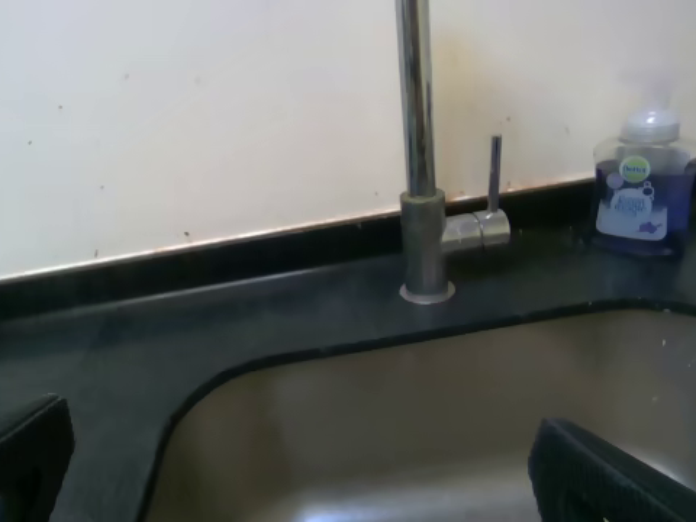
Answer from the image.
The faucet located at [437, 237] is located 33.8cm from the end effector's fingertips.
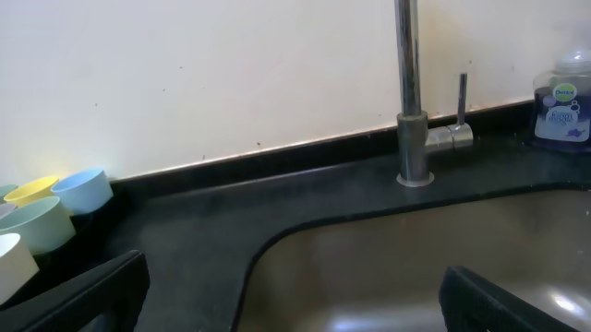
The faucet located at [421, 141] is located 34.5cm from the end effector's fingertips.
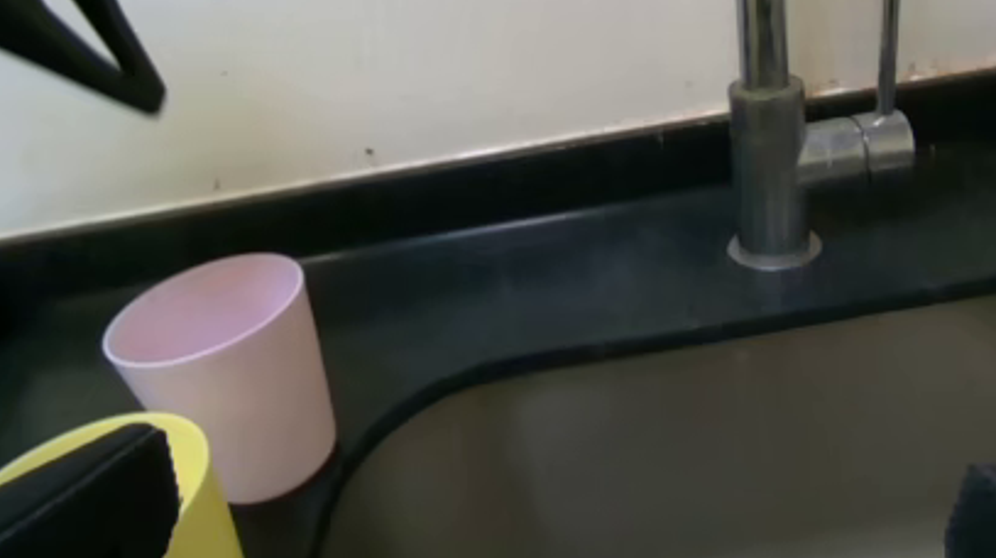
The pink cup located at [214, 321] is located 28.6cm from the end effector's fingertips.
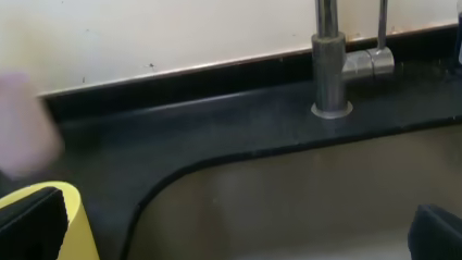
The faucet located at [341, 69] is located 34.1cm from the end effector's fingertips.
